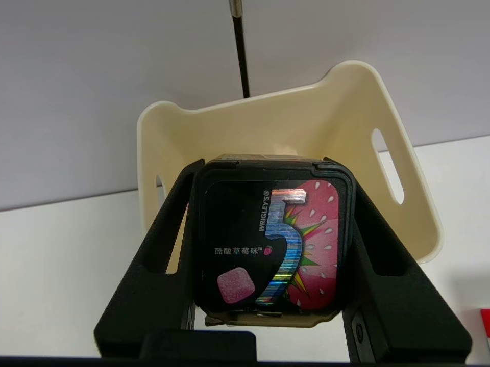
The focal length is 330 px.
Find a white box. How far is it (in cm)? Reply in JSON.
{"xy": [337, 122], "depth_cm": 20.8}
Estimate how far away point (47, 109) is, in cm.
18.2
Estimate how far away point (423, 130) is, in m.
0.250
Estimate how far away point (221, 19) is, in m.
0.141
